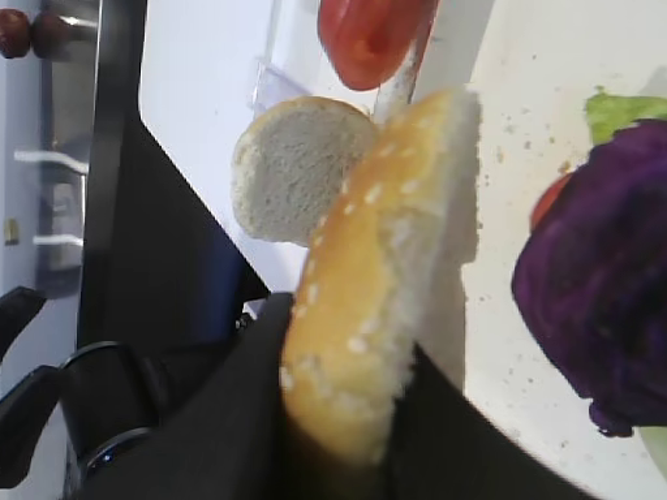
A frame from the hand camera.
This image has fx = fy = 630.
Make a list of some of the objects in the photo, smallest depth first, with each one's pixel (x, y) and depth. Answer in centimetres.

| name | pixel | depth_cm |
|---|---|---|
| red tomato | [546, 201] | 21.9 |
| white bread slice | [293, 160] | 31.7 |

